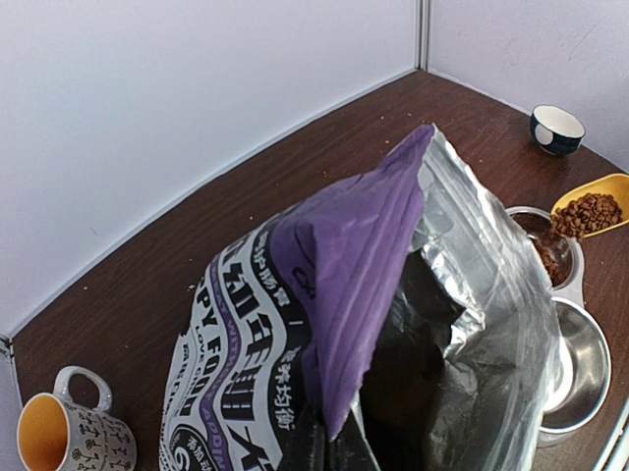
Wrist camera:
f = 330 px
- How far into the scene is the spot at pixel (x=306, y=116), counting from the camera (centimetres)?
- 65.8 centimetres
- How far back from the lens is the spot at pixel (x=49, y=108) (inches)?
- 12.9 inches
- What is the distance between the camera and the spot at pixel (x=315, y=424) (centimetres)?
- 7.7 centimetres
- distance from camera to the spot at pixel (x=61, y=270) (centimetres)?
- 45.8 centimetres
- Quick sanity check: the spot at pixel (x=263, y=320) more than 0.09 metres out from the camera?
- Yep
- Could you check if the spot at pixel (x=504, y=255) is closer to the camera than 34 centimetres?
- Yep
